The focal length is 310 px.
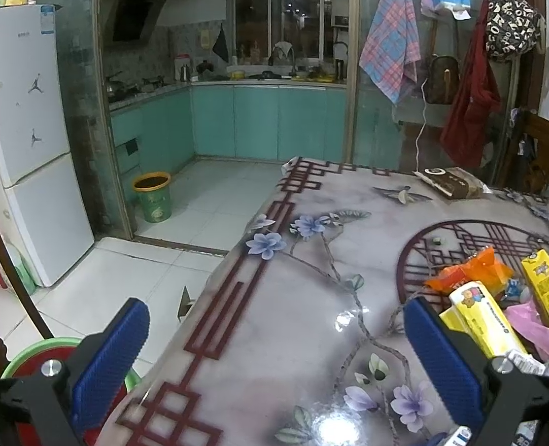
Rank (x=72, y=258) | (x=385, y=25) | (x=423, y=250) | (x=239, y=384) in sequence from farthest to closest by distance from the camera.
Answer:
(x=72, y=258)
(x=385, y=25)
(x=423, y=250)
(x=239, y=384)

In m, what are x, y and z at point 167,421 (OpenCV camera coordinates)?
(-0.097, 0.181, 0.230)

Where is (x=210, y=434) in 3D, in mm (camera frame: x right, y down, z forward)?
(-56, 185, 224)

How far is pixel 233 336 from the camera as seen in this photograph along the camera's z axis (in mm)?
325

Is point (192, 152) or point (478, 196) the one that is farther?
point (192, 152)

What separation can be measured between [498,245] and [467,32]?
2.932 ft

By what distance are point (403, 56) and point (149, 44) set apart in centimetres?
265.6

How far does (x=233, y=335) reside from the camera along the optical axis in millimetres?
326

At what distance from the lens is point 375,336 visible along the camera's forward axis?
1.045ft

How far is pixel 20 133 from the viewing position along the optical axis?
1.052 m

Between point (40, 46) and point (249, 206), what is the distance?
1.671m

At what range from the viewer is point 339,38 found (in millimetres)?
2591

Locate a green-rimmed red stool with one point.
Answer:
[35,441]

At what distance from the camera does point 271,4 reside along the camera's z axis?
2.606m

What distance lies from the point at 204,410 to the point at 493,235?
0.549m

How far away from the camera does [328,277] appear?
1.341 feet

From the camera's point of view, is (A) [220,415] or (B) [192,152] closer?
(A) [220,415]

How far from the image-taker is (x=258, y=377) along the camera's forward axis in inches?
11.00
